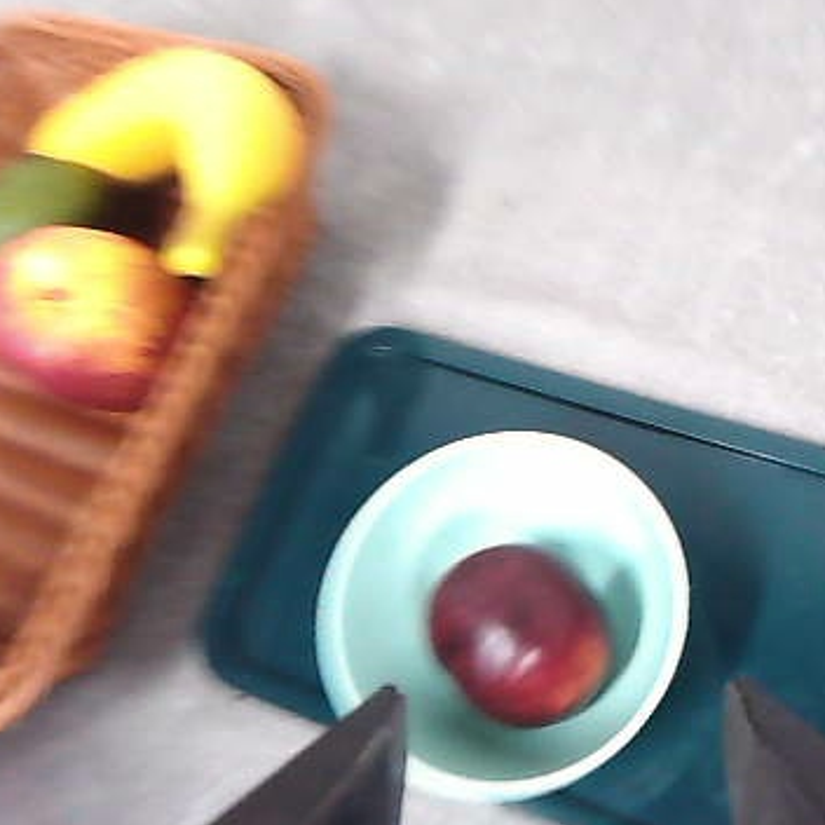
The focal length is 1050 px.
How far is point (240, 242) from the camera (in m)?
0.40
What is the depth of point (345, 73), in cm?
51.7
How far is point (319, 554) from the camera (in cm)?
42.3
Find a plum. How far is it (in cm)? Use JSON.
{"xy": [521, 636], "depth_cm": 33.3}
